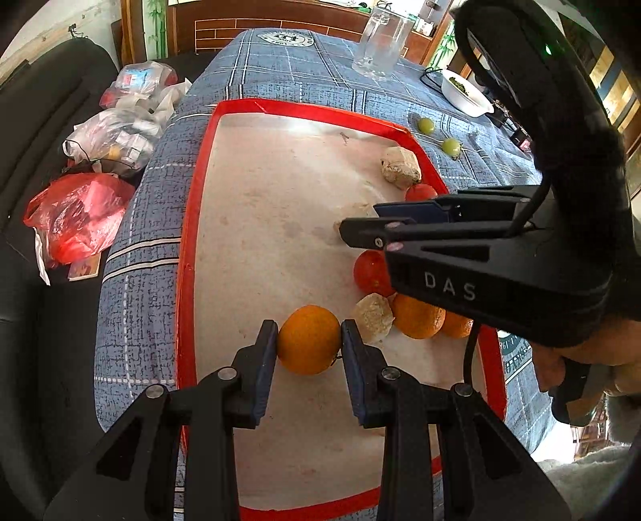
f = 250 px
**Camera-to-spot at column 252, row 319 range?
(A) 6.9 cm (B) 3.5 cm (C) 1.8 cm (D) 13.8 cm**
D

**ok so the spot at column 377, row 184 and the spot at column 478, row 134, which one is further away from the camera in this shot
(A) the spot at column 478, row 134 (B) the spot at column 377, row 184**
A

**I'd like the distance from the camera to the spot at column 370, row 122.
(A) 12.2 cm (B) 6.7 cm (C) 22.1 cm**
C

